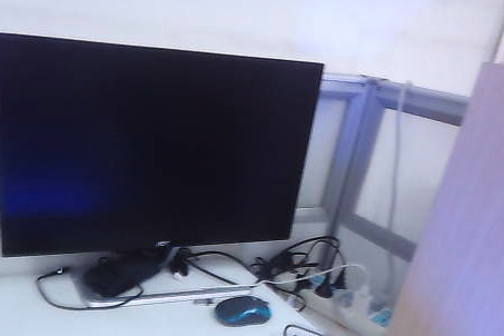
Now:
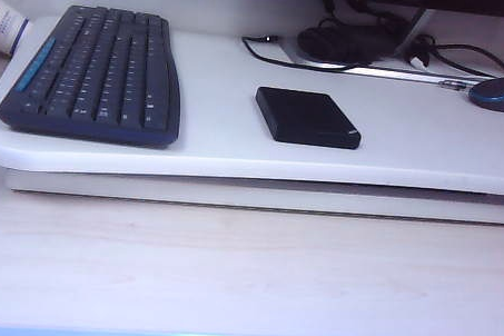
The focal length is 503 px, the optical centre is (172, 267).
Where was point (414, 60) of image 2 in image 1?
[176, 274]
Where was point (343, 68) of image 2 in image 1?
[120, 304]
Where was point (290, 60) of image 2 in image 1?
[78, 303]
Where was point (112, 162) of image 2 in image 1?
out of view
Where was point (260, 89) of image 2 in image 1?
out of view
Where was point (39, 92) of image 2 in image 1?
out of view
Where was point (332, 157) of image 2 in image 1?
out of view
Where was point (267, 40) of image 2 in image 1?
[59, 273]
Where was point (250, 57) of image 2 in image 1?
[44, 304]
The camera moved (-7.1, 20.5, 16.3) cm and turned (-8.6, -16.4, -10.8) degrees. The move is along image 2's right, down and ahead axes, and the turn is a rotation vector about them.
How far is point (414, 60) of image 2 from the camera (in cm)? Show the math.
In image 1: (176, 274)
Lens distortion: small
Without the rotation = (176, 274) rotated by (8.6, 16.4, 10.8) degrees = (330, 211)
Shift in y = 211 − 60 = 151 px
Pixels from centre = 211 − 267 = -56 px
Depth = (focal length × move down − pixels from centre × move ahead) ÷ shift = (503 × 20.5 − (-56) × 16.3) ÷ 151 = (10311.5 − (-912.8)) ÷ 151 = 11224.3 ÷ 151 = 74.3 cm
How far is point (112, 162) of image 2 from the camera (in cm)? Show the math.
In image 1: out of view, so can't triangulate
Estimated depth ≈ 39.9 cm
